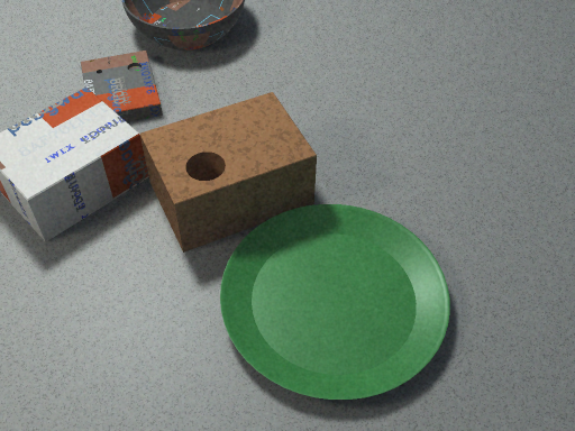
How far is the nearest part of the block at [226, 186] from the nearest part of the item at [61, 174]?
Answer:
~4 mm
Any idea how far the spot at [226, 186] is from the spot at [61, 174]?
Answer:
~107 mm
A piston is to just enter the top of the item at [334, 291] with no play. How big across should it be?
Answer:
~139 mm
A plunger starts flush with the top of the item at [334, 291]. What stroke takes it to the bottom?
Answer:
~8 mm
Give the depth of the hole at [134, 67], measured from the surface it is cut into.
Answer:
~3 mm
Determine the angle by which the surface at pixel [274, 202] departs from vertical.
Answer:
~0°
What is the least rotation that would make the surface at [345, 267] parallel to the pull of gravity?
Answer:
~90°
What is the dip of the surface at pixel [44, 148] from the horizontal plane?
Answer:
~0°
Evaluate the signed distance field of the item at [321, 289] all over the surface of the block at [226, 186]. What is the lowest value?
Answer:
~5 mm
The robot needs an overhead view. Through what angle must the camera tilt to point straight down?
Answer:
~39°
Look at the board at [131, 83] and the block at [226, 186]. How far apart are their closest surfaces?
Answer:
~63 mm
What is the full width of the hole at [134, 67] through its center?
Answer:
~11 mm
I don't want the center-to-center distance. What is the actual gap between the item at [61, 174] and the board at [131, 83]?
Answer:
~4 mm
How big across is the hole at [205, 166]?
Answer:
~25 mm
